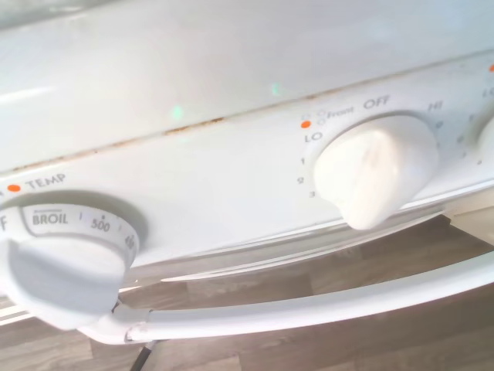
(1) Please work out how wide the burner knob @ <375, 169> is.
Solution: ~4.9 centimeters
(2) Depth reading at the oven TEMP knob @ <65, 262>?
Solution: ~17.0 centimeters
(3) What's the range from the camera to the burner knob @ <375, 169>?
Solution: ~17.2 centimeters
